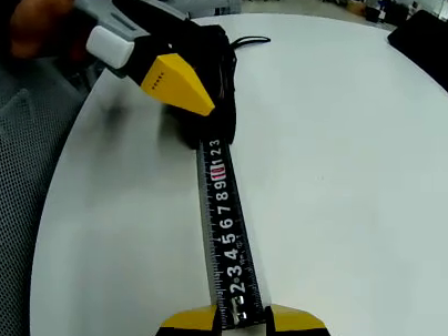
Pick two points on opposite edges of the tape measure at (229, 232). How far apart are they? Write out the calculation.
Physical size ≈ 2.4 cm
Endpoints: (205, 237), (245, 229)
Size in pixels = √((245 - 205)² + (237 - 229)²) = 41 px
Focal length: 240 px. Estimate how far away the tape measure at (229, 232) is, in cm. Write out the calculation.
Depth = focal length · physical size / size in pixels = 240 · 2.4 / 41 = 14.0 cm
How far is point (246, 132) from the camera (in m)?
0.200
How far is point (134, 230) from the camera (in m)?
0.153
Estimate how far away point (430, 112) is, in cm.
23.3
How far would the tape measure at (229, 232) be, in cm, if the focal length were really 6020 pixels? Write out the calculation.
Depth = focal length · physical size / size in pixels = 6020 · 2.4 / 41 = 352.4 cm
